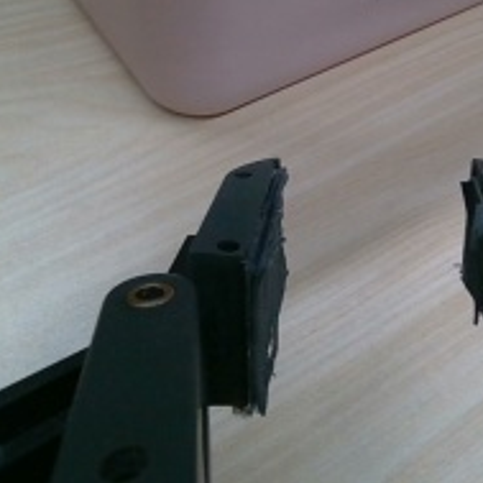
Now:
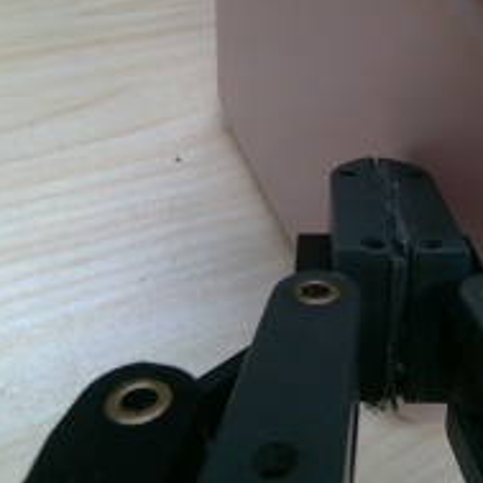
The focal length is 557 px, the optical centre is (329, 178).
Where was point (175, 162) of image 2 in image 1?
out of view
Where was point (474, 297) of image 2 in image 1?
on the gripper
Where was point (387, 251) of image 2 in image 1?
on the gripper
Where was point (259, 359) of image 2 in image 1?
on the gripper
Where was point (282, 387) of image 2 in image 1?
on the gripper
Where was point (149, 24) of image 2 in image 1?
out of view
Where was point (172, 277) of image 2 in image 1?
out of view
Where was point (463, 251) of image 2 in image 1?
on the gripper
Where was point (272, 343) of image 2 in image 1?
on the gripper
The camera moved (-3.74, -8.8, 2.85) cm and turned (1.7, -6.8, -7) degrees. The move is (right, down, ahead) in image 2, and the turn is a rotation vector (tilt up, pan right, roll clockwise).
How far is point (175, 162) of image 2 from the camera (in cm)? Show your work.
Same point in image 1: out of view, so can't triangulate
Depth by eye: about 20.0 cm
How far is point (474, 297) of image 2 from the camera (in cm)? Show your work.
Same point in image 1: it moves with the camera, so can't triangulate
Depth by eye: about 7.3 cm
